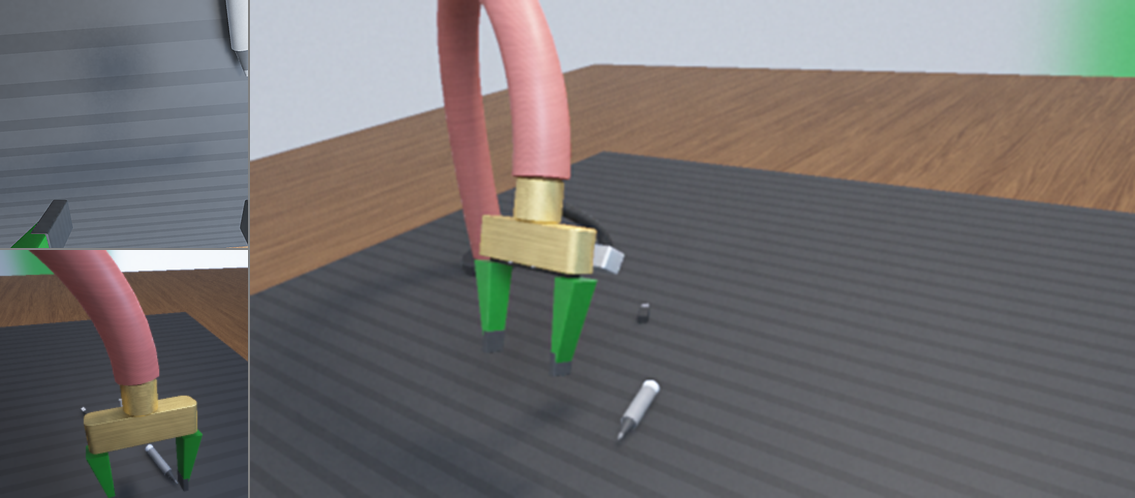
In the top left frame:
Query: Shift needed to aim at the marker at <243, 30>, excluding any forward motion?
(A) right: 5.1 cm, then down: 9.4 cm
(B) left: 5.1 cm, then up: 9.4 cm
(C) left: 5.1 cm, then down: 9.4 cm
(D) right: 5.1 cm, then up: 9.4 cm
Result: (D)
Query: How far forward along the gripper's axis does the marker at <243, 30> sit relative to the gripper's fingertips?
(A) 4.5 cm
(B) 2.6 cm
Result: (A)
